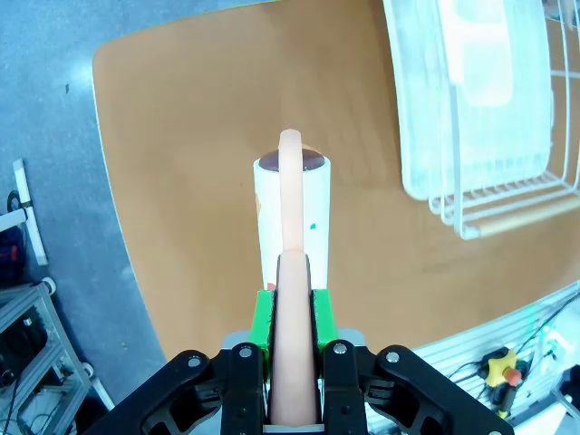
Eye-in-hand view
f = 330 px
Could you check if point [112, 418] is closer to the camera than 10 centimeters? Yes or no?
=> Yes.
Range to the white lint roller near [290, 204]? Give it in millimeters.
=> I'd say 147 millimeters.
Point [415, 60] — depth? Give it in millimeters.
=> It's roughly 414 millimeters from the lens.
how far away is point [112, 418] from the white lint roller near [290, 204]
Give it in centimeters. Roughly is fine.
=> It comes to 11 centimeters.
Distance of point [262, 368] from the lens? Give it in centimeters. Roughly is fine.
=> Depth: 9 centimeters.
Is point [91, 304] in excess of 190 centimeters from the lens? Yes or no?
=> No.
